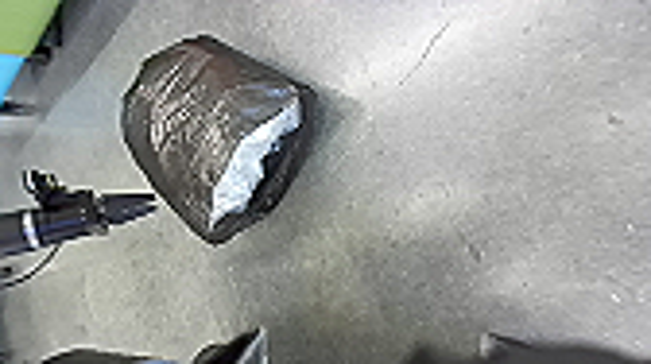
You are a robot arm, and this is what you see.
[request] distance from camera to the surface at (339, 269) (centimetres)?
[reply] 60.9 centimetres.
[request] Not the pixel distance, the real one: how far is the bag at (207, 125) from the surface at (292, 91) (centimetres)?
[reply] 13.2 centimetres.
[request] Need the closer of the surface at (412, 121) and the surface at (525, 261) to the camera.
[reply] The surface at (525, 261).
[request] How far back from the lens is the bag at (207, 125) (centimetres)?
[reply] 50.0 centimetres.
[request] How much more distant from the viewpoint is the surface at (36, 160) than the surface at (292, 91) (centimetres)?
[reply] 95.6 centimetres.
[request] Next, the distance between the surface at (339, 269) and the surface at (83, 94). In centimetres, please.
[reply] 108.3 centimetres.
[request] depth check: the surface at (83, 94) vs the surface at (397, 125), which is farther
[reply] The surface at (83, 94).
